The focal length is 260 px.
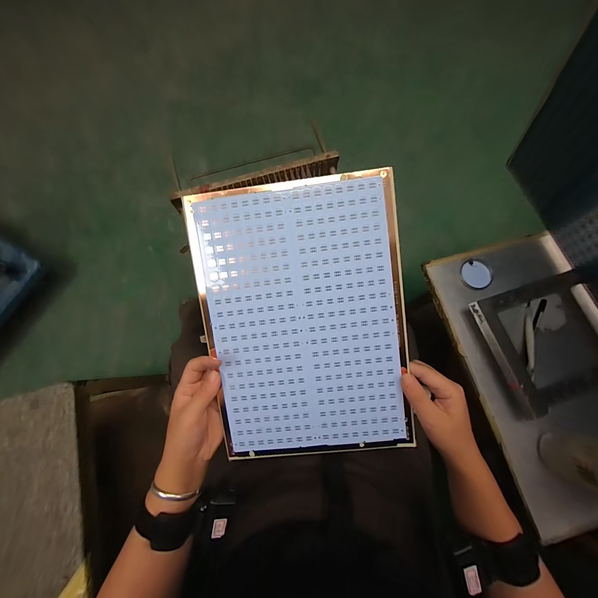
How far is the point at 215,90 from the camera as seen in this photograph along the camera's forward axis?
1.23m

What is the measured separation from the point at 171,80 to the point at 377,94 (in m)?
0.99

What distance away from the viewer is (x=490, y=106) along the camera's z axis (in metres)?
1.08

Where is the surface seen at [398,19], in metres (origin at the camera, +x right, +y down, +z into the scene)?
(0.497, -1.400, 1.287)

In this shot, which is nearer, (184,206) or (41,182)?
(184,206)

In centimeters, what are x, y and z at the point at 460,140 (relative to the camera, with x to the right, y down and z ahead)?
(71.5, -70.2, 113.7)

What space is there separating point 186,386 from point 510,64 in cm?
170.6

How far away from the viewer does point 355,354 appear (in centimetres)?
29.6

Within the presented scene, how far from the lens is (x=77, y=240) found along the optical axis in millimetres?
1092

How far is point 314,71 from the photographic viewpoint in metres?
1.28

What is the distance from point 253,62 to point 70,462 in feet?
5.52

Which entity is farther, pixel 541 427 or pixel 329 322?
pixel 541 427

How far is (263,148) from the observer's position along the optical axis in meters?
1.11

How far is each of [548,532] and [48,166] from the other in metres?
1.91

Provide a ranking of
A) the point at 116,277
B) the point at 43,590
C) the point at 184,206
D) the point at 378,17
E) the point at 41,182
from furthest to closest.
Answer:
the point at 378,17
the point at 41,182
the point at 116,277
the point at 43,590
the point at 184,206

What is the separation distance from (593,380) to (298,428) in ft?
1.65

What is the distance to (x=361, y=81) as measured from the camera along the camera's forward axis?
1278 millimetres

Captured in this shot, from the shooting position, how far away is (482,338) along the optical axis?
44.3cm

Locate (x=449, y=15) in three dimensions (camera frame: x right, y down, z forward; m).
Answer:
(0.726, -1.366, 1.240)

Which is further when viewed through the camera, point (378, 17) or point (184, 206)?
point (378, 17)

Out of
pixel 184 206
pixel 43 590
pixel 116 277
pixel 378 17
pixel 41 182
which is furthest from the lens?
pixel 378 17

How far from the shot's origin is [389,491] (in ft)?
1.38

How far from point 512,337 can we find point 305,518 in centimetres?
45.6
